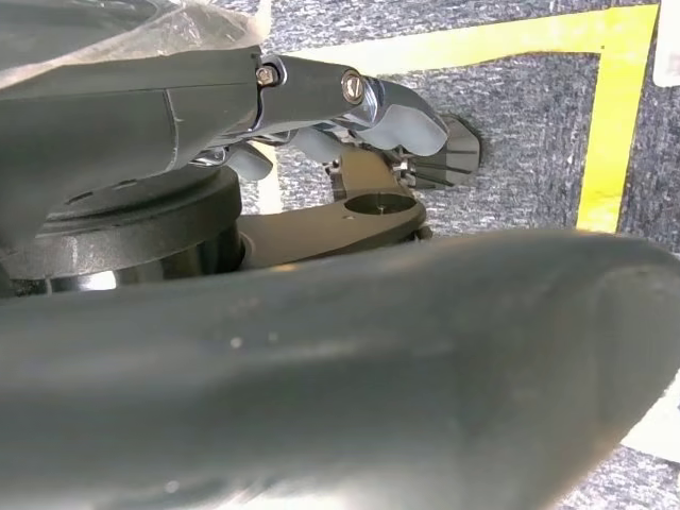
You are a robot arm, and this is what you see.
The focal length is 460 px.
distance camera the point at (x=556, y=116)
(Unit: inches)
Roughly 22.1 in.
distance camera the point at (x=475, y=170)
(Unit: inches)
Roughly 24.3 in.
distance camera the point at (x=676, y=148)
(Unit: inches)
Roughly 20.7 in.
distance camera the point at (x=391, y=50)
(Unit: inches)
Roughly 24.0 in.
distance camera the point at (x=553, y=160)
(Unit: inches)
Roughly 22.8 in.
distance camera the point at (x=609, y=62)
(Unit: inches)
Roughly 20.5 in.
